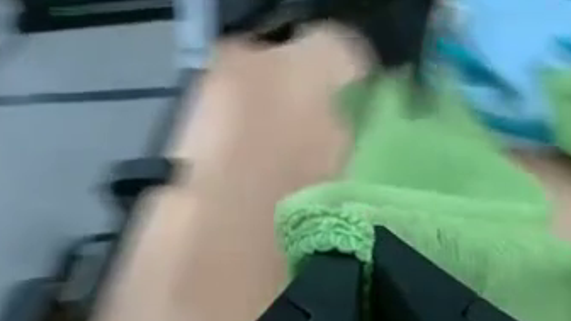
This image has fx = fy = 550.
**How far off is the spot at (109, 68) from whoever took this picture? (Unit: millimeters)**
2219

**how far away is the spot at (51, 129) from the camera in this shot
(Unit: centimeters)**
195.3

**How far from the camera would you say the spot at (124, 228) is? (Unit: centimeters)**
40.0

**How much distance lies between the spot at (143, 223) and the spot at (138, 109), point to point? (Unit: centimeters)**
162.6

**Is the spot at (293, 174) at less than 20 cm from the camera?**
No

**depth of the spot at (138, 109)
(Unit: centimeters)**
195.7

